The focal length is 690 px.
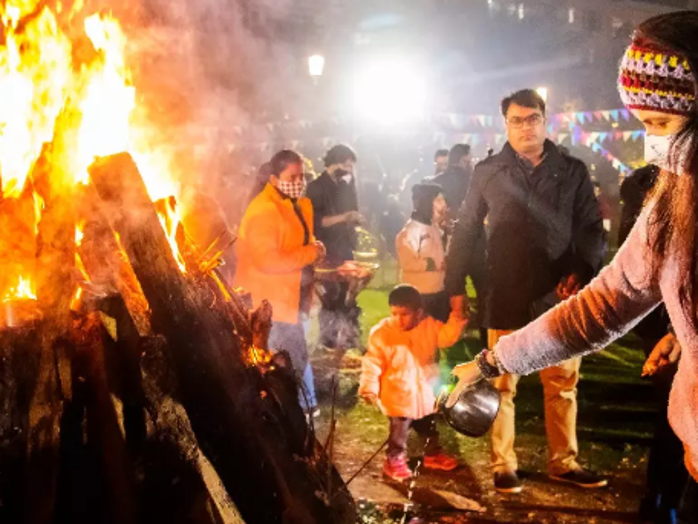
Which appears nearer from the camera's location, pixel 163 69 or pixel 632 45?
pixel 632 45

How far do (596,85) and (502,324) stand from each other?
4386cm

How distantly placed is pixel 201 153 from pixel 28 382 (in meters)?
25.2

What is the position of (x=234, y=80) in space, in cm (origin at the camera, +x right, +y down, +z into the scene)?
(-602, -967, 3659)

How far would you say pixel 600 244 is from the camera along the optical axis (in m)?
5.35

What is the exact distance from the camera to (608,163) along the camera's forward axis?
3416 cm

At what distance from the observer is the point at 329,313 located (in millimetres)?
10481

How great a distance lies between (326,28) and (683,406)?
134 ft

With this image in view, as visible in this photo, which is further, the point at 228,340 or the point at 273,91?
the point at 273,91

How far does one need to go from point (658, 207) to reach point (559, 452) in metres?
3.80

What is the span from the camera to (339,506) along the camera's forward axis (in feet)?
13.5

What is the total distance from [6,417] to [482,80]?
44761 millimetres

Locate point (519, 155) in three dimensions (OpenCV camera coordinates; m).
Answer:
(1.40, -0.87, 5.46)

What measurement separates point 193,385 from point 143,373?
50cm

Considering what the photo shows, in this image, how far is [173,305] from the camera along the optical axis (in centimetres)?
403

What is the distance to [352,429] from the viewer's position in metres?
7.06

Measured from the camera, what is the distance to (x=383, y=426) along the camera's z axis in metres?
7.12

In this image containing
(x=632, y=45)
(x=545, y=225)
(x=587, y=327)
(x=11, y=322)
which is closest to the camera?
(x=632, y=45)

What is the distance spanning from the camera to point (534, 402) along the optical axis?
763 cm

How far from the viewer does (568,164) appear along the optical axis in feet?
17.7

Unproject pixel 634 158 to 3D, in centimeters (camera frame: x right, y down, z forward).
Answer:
(1508, -543, 3467)

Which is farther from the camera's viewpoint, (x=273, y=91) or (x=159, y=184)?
(x=273, y=91)

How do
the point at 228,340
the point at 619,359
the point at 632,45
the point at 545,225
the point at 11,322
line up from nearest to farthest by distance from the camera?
the point at 632,45 → the point at 11,322 → the point at 228,340 → the point at 545,225 → the point at 619,359
